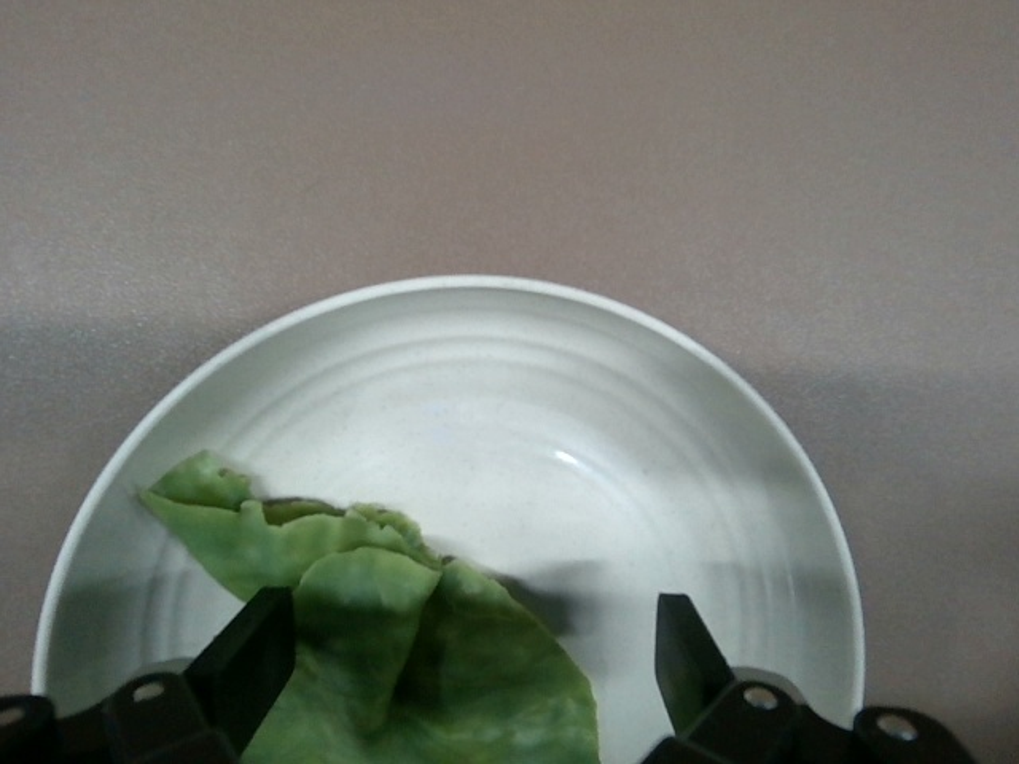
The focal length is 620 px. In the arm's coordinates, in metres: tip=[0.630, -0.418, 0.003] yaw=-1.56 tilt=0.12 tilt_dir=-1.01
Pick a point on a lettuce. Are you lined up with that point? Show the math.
Lettuce: pixel (414, 669)
Spot straight below the gripper: (475, 621)
Error right in the picture ≈ -0.016 m
Error up in the picture ≈ -0.008 m
Picture right, in the arm's axes = (cos(yaw), sin(yaw)) = (cos(-1.56), sin(-1.56)) = (0.011, -1.000)
Picture up, in the arm's axes = (-sin(yaw), cos(yaw)) = (1.000, 0.011)
Move = error right · picture right + error up · picture up = -0.016 · (0.011, -1.000) + (-0.008) · (1.000, 0.011) = (-0.008, 0.016) m
Goal = tip + move = (0.630, -0.418) + (-0.008, 0.016) = (0.622, -0.402) m
Distance to move = √((-0.008)² + 0.016²) = 0.018 m
Lined up (within 0.02 m)? 0.018 < 0.02, so yes
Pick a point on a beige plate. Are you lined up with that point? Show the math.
Beige plate: pixel (526, 414)
Spot straight below the gripper: (475, 621)
Error right in the picture ≈ 0.015 m
Error up in the picture ≈ 0.056 m
Picture right, in the arm's axes = (cos(yaw), sin(yaw)) = (cos(-1.56), sin(-1.56)) = (0.011, -1.000)
Picture up, in the arm's axes = (-sin(yaw), cos(yaw)) = (1.000, 0.011)
Move = error right · picture right + error up · picture up = 0.015 · (0.011, -1.000) + 0.056 · (1.000, 0.011) = (0.056, -0.014) m
Goal = tip + move = (0.630, -0.418) + (0.056, -0.014) = (0.686, -0.432) m
Distance to move = √(0.056² + (-0.014)²) = 0.058 m
Lined up (within 0.02 m)? 0.058 ≥ 0.02, so no
